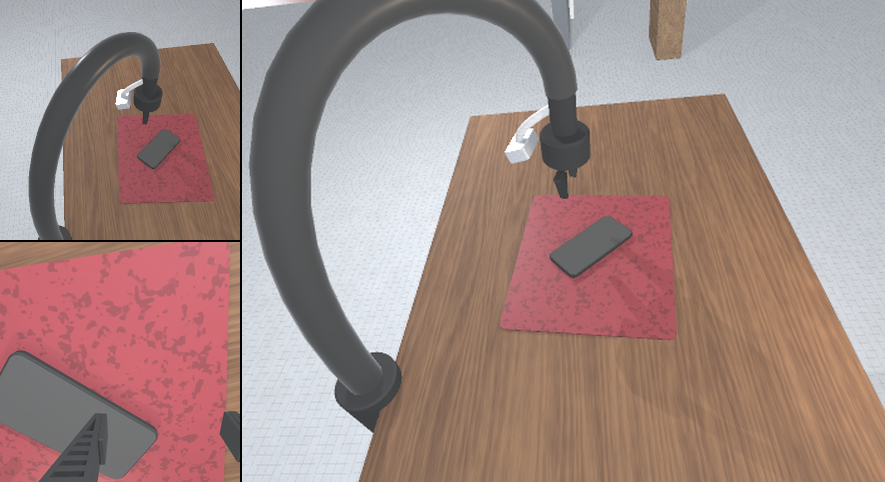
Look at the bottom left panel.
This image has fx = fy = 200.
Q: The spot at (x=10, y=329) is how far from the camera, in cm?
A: 16.5
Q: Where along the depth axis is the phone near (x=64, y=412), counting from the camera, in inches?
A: 7.1
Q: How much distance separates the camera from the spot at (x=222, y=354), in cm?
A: 16.9
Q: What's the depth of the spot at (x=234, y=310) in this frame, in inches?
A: 6.3
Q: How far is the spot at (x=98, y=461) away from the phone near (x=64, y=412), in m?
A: 0.107
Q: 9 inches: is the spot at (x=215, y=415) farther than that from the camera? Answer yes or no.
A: no
